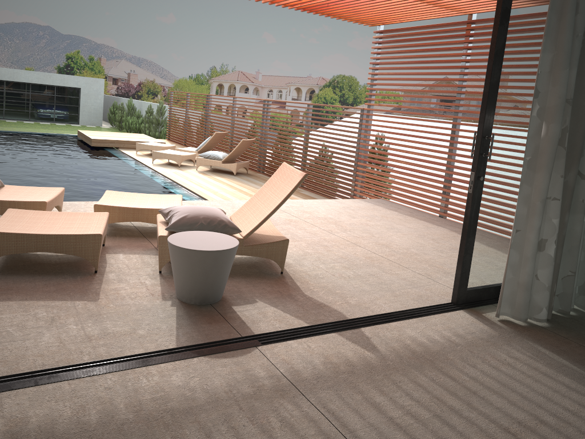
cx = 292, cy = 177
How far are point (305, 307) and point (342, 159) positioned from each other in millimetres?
5903

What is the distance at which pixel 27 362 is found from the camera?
2419 mm

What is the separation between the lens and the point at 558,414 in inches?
95.0

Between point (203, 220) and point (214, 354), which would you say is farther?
point (203, 220)

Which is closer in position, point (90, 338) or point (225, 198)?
point (90, 338)

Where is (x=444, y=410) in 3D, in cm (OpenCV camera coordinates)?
(71, 108, 235)

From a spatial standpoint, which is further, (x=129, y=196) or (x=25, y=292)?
(x=129, y=196)

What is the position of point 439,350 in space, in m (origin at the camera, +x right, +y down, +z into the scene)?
(0.86, 1.01, 2.95)

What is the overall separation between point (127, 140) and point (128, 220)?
32.8 ft

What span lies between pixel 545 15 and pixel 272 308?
9.46 feet

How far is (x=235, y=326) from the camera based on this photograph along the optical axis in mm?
3043

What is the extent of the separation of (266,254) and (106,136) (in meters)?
11.9

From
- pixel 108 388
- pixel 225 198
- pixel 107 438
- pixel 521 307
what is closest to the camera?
pixel 107 438

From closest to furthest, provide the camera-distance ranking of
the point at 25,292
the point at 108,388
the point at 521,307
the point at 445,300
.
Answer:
the point at 108,388 → the point at 25,292 → the point at 521,307 → the point at 445,300

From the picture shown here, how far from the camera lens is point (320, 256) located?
4.65m

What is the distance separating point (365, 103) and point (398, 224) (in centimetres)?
291

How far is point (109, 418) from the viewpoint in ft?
6.70

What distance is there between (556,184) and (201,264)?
2.43m

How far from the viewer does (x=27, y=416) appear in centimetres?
200

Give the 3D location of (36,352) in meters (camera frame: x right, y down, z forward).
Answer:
(-1.27, 0.88, 2.51)

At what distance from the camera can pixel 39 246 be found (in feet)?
11.6

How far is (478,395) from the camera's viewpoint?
2.50 m

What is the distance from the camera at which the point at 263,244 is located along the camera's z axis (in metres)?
3.97
